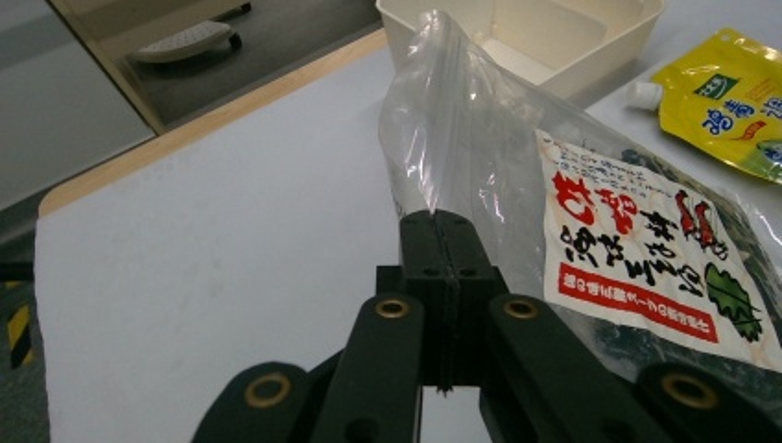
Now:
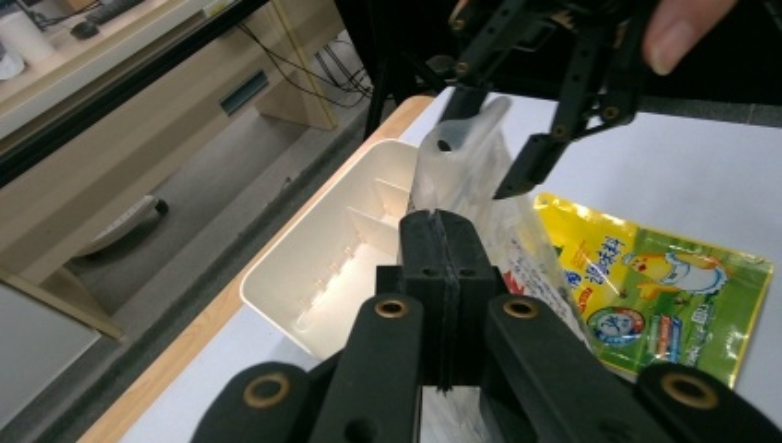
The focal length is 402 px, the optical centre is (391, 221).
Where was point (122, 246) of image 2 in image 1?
[189, 67]
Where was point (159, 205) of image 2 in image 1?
[233, 38]
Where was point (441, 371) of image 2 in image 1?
on the gripper
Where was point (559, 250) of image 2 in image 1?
[734, 82]
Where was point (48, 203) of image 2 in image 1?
out of view
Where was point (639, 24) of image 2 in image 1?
moved
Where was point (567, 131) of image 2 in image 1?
moved
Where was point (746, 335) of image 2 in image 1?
out of view
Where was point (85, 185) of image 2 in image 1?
out of view
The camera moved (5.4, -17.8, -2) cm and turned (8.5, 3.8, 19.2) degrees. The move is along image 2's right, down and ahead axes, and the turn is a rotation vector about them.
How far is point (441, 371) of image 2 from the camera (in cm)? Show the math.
In image 1: it moves with the camera, so can't triangulate
Depth by eye ≈ 8.3 cm
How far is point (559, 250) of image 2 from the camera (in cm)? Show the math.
In image 1: (734, 82)
Lens distortion: small
Corrected for the turn = (734, 82) rotated by (-8.5, -3.8, -19.2) degrees = (626, 61)
Parallax in y = 61 − 250 = -189 px
Pixels from centre = 61 − 221 = -160 px
Depth = (focal length × move down − pixels from centre × move ahead) ÷ parallax = (402 × (-17.8) − (-160) × (-2)) ÷ (-189) = (-7155.6 − 320) ÷ (-189) = -7475.6 ÷ (-189) = 39.6 cm
